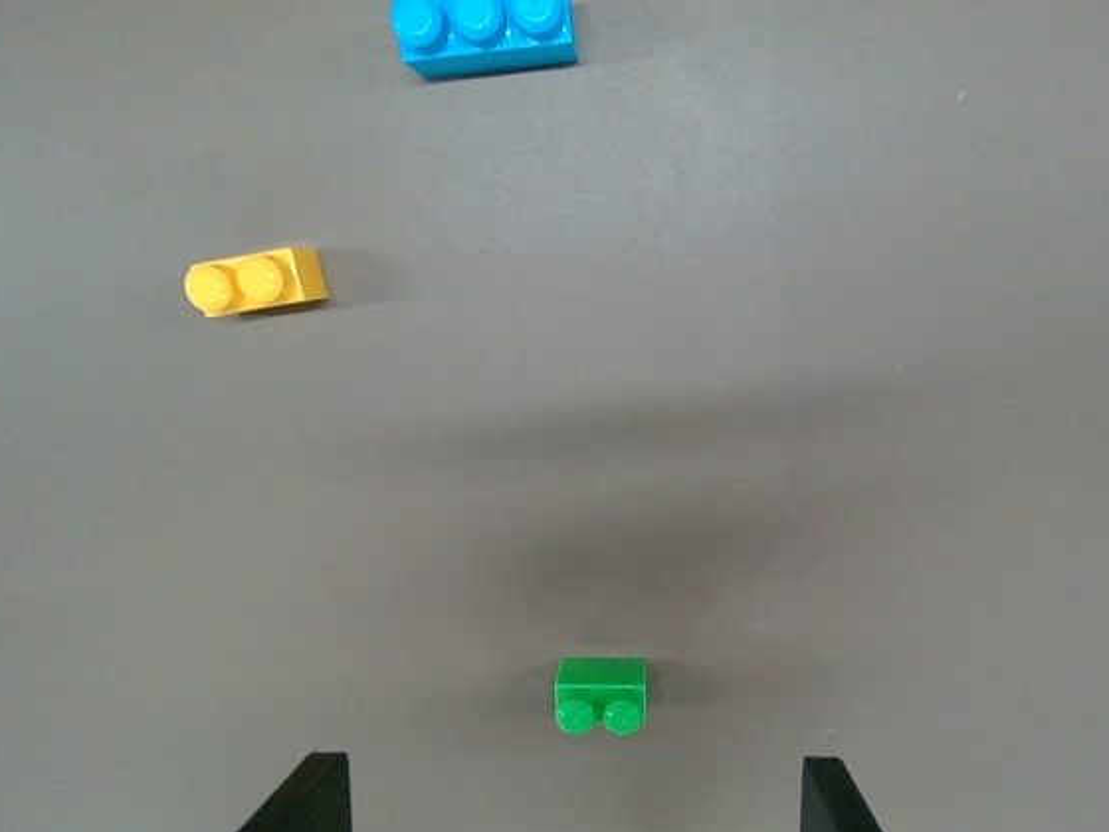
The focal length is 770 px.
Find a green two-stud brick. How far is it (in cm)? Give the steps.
Position in the image: (597, 688)
Edges: (555, 696), (646, 696)
Apparent span = 646 - 555 = 91 px
Actual span: about 6.2 cm
Depth = focal length * actual span / apparent span = 770 * 6.2 / 91 = 52.5 cm
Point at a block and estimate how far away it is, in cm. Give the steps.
Position in the image: (448, 38)
Edges: (399, 39), (575, 39)
Apparent span = 575 - 399 = 176 px
Actual span: about 9.3 cm
Depth = focal length * actual span / apparent span = 770 * 9.3 / 176 = 40.7 cm
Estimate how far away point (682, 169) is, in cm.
45.4
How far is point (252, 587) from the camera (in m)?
0.543
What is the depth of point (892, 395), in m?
0.493
